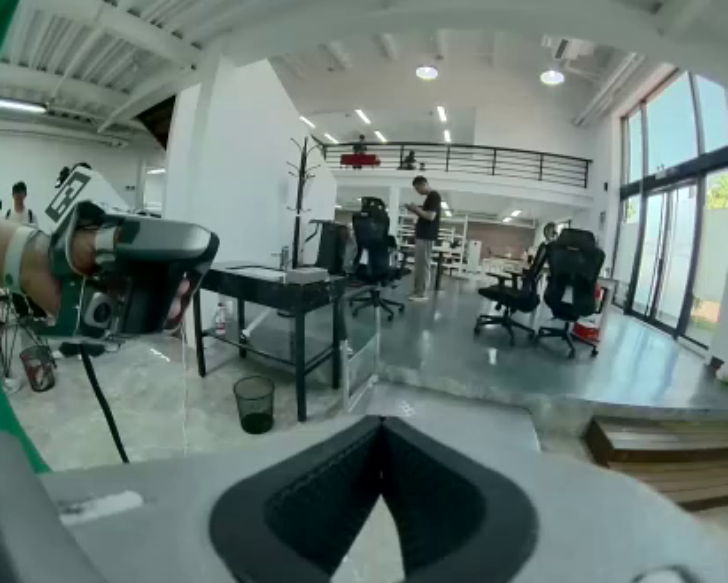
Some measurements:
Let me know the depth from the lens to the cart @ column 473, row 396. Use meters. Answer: 1.6m.
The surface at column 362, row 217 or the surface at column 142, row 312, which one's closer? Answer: The surface at column 142, row 312.
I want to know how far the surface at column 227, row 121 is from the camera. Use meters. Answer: 2.2m.
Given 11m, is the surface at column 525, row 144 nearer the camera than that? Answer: Yes.
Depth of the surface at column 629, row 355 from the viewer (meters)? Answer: 2.0m.
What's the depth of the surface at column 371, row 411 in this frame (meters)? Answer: 1.4m.
